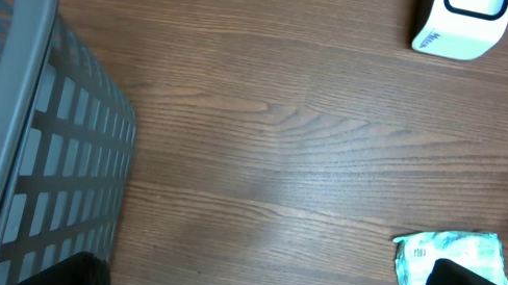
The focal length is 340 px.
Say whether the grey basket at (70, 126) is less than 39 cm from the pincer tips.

Yes.

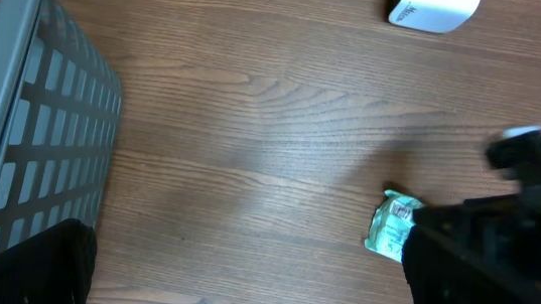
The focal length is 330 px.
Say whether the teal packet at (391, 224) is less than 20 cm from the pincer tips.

No.

